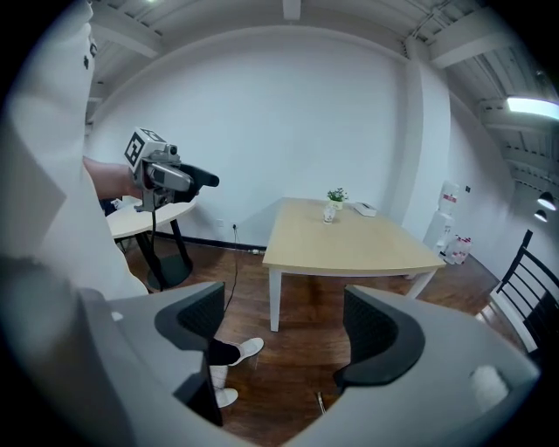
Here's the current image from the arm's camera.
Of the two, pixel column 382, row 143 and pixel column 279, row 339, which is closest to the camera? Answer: pixel column 279, row 339
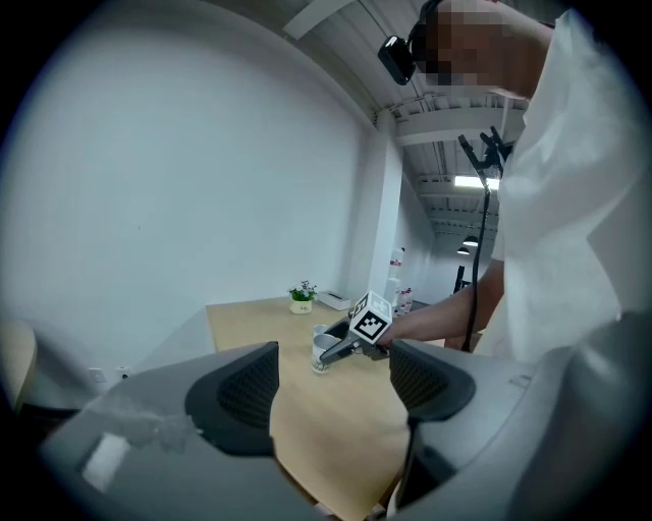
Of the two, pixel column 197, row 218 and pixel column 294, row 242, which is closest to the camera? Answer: pixel column 197, row 218
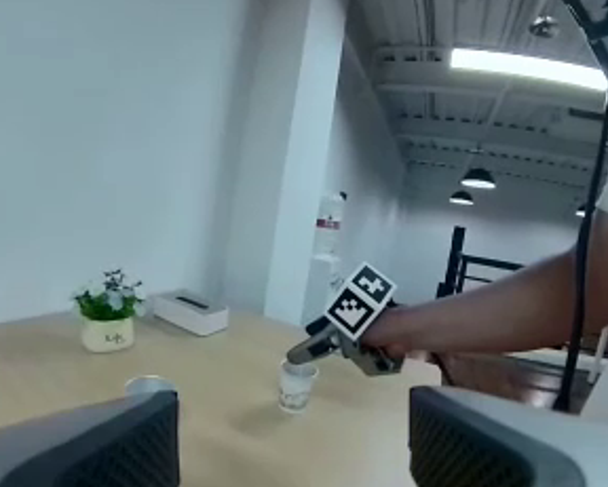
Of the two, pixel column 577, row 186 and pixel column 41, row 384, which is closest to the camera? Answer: pixel column 41, row 384
